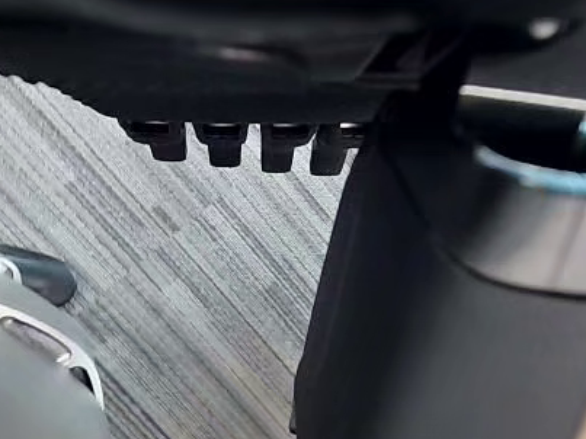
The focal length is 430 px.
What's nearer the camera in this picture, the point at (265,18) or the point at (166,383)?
the point at (265,18)

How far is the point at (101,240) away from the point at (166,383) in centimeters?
approx. 21.0 centimetres

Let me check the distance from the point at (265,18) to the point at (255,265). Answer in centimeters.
approx. 62.2 centimetres

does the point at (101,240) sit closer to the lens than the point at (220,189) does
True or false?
true

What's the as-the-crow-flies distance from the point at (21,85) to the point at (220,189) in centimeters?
approx. 30.3 centimetres

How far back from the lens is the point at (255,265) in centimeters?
approx. 65.7 centimetres

